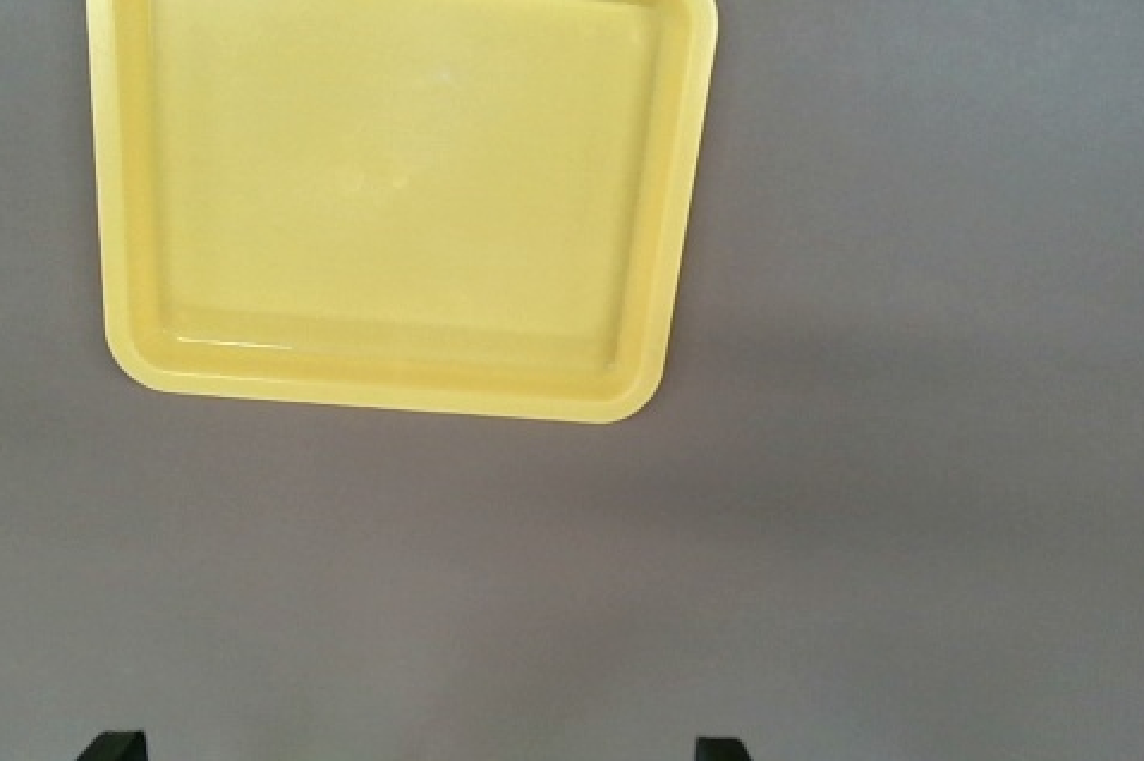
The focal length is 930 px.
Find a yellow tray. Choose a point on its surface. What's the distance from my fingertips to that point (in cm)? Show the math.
Where the fingertips would meet: pixel (433, 759), depth ≈ 16.4 cm
Yellow tray: pixel (396, 154), depth ≈ 53.9 cm
Ahead = object depth - fingertip depth = 53.9 - 16.4 = 37.5 cm
Right of the fingertips ≈ -4.6 cm
Down from the fingertips ≈ -21.6 cm
Distance = √(ahead² + right² + down²) = √(37.5² + (-4.6)² + (-21.6)²) = 43.5 cm
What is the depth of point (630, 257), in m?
0.565
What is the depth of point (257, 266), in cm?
55.9
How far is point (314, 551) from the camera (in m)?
0.631
